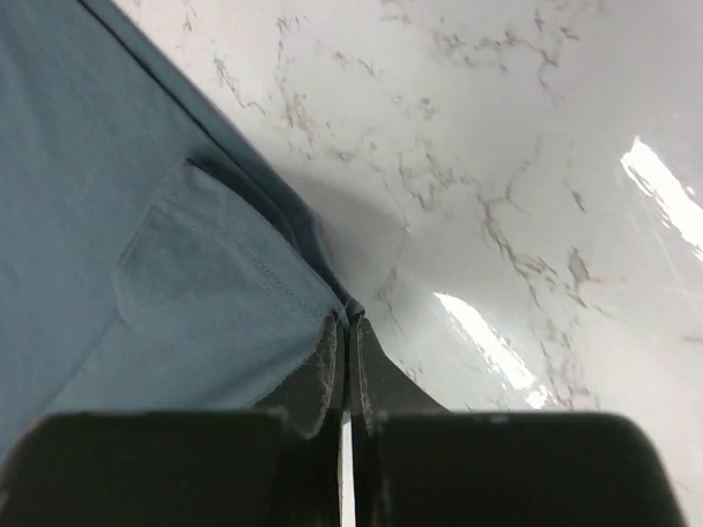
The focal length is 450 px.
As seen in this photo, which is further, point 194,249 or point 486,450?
point 194,249

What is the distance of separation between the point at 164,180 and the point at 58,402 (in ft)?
0.645

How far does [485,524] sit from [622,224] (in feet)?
0.424

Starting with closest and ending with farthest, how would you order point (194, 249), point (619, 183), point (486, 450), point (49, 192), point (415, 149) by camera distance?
point (486, 450)
point (619, 183)
point (415, 149)
point (194, 249)
point (49, 192)

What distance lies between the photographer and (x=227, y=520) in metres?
0.029

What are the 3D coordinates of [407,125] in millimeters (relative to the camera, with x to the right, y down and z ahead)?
(19, -46, 149)

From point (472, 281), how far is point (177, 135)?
0.438ft

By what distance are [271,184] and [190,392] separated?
0.405 ft

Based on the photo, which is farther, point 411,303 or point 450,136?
point 411,303

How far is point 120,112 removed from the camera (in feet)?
0.648

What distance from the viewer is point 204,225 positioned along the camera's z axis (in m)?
0.193

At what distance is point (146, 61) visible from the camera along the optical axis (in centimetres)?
18.4

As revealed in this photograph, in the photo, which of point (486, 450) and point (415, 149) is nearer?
point (486, 450)

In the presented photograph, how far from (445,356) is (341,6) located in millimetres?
128

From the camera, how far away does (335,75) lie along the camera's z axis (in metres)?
0.153

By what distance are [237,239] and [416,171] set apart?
0.079 meters

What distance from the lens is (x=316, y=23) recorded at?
5.92 inches

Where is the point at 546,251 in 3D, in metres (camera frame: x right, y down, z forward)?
(0.062, -0.004, 0.144)

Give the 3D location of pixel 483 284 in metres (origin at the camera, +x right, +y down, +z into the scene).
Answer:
(0.046, 0.007, 0.156)

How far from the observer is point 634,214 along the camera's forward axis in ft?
0.427

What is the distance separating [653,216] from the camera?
12.8 centimetres

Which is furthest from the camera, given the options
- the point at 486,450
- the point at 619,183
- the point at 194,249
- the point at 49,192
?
the point at 49,192

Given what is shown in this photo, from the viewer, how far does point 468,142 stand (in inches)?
5.62
